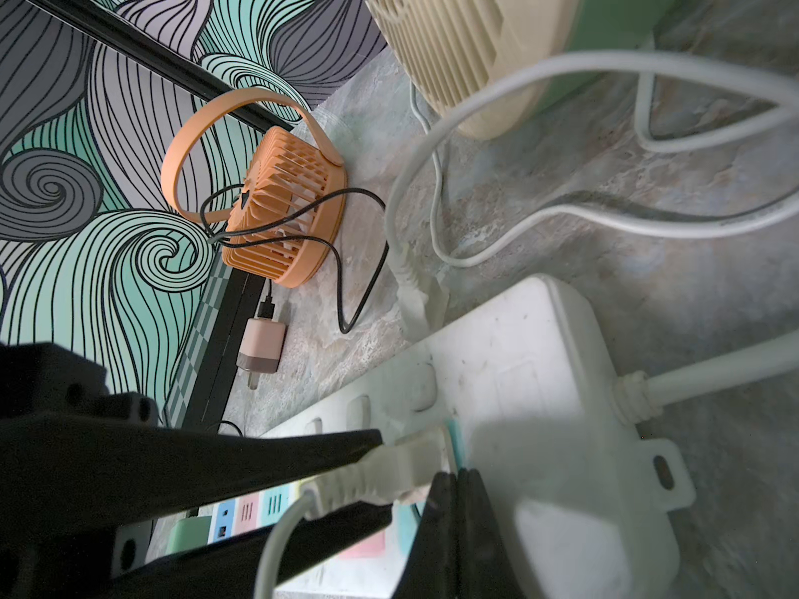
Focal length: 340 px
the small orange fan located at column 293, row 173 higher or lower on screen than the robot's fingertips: higher
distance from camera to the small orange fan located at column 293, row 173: 28.7 centimetres
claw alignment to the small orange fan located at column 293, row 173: 13.6 centimetres to the left, 4.7 centimetres up
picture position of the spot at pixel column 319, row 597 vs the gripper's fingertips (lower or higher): lower
